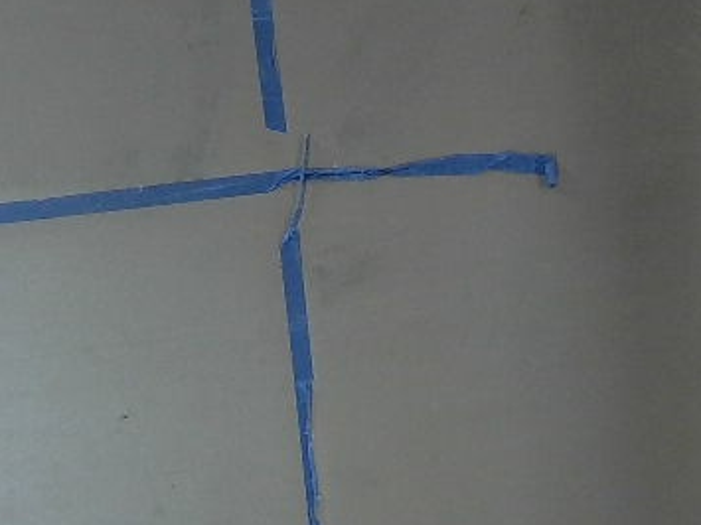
- Tell me how far into the scene the spot at [305, 143] sits, measured from the camera. Tell me briefly.
- Its depth is about 45.0 centimetres.
- How far is the spot at [123, 117] from where the picture was taken? Tell me briefly.
- It's 44.0 centimetres away.
- distance camera the spot at [378, 399]
Tell me briefly.
- Roughly 46.5 centimetres from the viewpoint.
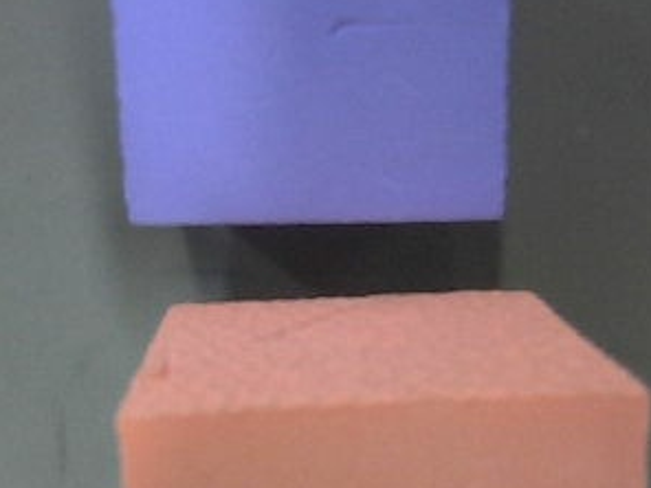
- Tell me how far into the scene the spot at [3, 139] sits, measured from the camera. Tell me briefly.
- Its depth is about 22.2 centimetres.
- How far is the spot at [324, 267] from where the picture was taken? Tell me briefly.
- It's 22.7 centimetres away.
- distance camera the spot at [458, 339]
Tell me briefly.
- Roughly 13.5 centimetres from the viewpoint.
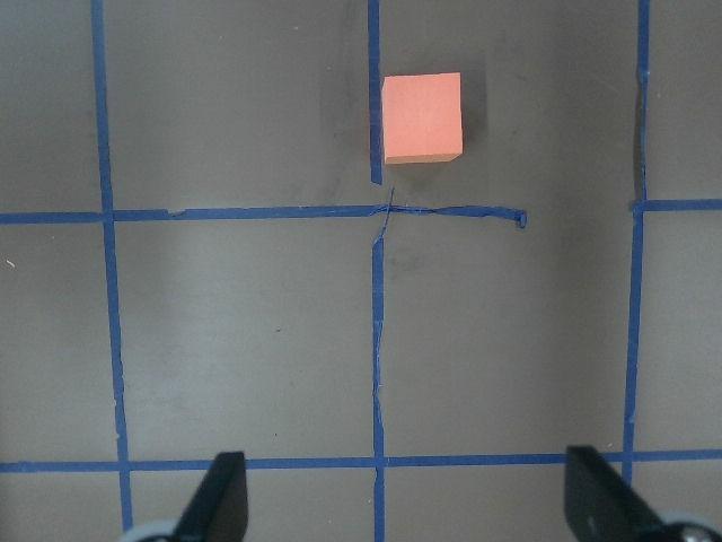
- Tell me how far into the scene the spot at [558, 417] sits, measured from the camera. Tell me briefly.
- Its depth is about 49.4 centimetres.
- How far is the spot at [663, 117] from where the picture was taken? Tell me briefly.
- It's 46.4 centimetres away.
- distance camera the spot at [659, 151]
Tell me briefly.
- Roughly 46.7 centimetres from the viewpoint.
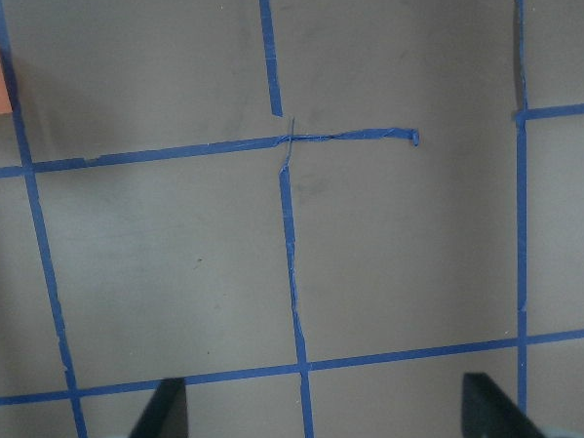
- Tell me how far into the scene the spot at [571, 435] sits, measured from the camera. Tell me briefly.
- Its depth is about 50.9 centimetres.
- How far is the spot at [559, 20] from where the picture was taken? Tell me briefly.
- It's 43.1 centimetres away.
- distance camera the spot at [532, 46]
Tell me briefly.
- Roughly 43.4 centimetres from the viewpoint.
